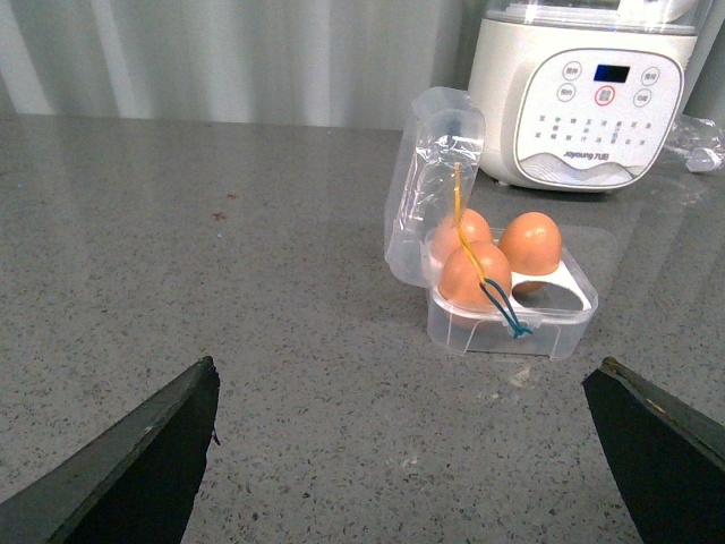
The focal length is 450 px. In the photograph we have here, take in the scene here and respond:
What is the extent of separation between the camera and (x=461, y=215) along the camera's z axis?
0.756 ft

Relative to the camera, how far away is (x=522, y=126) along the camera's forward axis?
44.4cm

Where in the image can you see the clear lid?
[436,183]

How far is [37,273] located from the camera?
32.8cm

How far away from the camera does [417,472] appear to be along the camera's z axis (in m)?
0.200

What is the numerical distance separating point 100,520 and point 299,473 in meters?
0.145

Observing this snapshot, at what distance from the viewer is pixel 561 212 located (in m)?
0.475

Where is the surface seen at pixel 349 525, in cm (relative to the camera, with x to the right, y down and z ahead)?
(-0.5, 9.8, 17.8)

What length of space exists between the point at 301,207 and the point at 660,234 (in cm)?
35.6

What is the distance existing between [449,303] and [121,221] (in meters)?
0.313

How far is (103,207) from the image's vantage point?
0.428 meters

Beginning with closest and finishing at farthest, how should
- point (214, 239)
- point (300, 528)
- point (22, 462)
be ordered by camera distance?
point (300, 528), point (22, 462), point (214, 239)

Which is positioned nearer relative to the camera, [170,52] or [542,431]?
[542,431]

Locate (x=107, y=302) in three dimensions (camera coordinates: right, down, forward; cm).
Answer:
(-17.1, 1.5, 30.1)

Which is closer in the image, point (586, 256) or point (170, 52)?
point (586, 256)

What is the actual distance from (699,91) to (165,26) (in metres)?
0.768

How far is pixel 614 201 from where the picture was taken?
1.686 feet

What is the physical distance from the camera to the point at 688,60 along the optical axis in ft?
1.397
